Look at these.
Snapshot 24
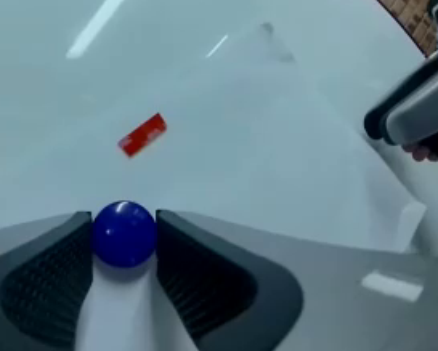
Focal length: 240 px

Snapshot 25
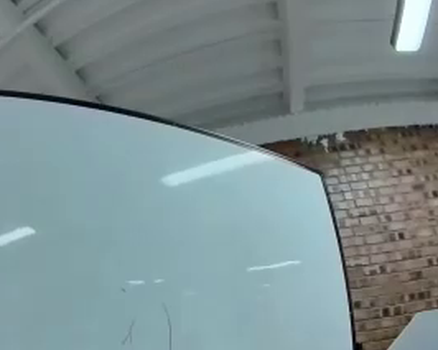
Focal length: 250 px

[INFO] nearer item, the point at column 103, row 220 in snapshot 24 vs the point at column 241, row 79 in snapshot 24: The point at column 103, row 220 in snapshot 24
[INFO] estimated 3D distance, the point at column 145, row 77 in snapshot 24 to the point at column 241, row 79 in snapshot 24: 7.0 cm
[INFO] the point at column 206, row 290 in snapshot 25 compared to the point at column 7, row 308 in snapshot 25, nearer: The point at column 7, row 308 in snapshot 25
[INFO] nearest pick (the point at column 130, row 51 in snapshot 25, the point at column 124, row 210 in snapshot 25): The point at column 124, row 210 in snapshot 25
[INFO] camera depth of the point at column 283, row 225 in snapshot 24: 15.6 cm
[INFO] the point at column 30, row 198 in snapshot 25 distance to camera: 35.1 cm
